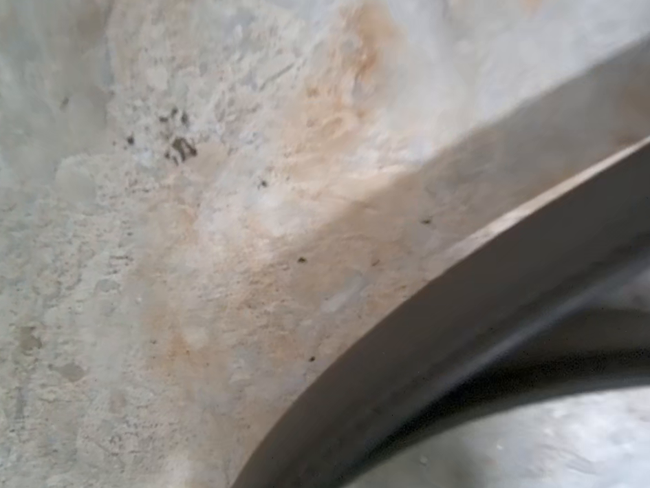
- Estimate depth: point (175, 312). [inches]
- 4.3 inches
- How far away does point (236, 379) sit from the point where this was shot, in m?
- 0.108 metres
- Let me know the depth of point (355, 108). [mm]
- 101 millimetres
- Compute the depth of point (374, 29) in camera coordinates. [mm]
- 100 millimetres
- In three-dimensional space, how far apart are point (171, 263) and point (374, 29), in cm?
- 6.5 centimetres
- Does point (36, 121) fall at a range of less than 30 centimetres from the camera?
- yep
